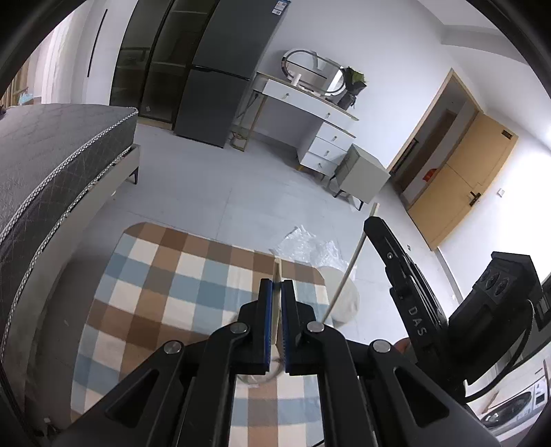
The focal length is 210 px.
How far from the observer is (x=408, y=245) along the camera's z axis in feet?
6.398

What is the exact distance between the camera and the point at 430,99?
1.547 meters

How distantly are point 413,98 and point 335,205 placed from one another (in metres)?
1.602

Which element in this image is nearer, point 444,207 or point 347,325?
point 347,325

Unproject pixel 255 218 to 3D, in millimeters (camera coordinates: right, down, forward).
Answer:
(-118, -93, 1247)

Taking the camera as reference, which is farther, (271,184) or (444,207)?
(444,207)

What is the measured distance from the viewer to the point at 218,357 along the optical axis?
60 millimetres

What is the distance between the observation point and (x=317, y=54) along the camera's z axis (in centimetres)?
140.2

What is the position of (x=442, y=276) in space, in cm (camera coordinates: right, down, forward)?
(198.9, 49.6, 191.8)

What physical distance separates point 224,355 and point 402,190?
13.300 feet

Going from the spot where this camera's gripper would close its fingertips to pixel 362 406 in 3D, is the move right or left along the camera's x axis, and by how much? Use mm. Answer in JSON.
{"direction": "right", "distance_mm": 23}

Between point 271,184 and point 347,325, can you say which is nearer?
point 347,325

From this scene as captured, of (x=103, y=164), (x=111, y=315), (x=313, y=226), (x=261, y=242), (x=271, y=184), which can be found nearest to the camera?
(x=111, y=315)

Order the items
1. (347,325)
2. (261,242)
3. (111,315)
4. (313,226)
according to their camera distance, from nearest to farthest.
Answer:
1. (111,315)
2. (347,325)
3. (261,242)
4. (313,226)

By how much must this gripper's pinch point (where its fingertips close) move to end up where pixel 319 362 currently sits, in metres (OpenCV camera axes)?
(0.016, 0.011, -0.066)

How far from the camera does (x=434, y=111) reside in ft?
8.404

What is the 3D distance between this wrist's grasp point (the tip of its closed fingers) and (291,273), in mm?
464

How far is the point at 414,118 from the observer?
1.759m

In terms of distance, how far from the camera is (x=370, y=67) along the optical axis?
143.9 centimetres

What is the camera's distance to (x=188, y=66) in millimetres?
1142

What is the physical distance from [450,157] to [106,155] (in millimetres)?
3501

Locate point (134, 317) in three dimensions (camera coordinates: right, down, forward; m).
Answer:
(-0.278, 0.164, 0.331)

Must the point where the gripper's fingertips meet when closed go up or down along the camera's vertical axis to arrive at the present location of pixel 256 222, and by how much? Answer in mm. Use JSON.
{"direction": "up", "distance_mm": 105}

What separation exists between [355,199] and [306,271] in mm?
1711

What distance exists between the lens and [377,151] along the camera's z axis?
2101mm

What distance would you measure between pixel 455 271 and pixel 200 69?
11.112ft

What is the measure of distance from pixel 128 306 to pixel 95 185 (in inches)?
22.84
